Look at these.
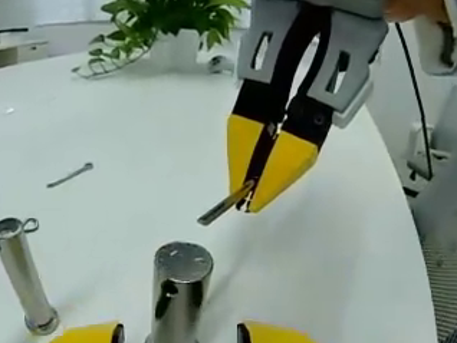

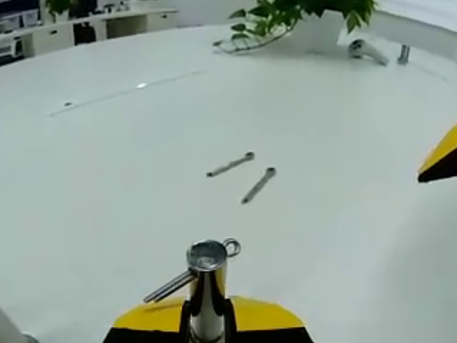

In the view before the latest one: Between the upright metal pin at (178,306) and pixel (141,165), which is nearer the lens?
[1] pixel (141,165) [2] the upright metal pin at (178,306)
[2] the upright metal pin at (178,306)
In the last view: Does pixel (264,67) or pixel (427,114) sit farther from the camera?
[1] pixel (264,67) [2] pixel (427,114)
[1] pixel (264,67)
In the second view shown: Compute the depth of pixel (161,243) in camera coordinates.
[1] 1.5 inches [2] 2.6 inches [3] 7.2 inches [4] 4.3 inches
[3] 7.2 inches
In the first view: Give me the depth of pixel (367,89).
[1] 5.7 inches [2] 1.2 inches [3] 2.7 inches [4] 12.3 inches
[1] 5.7 inches
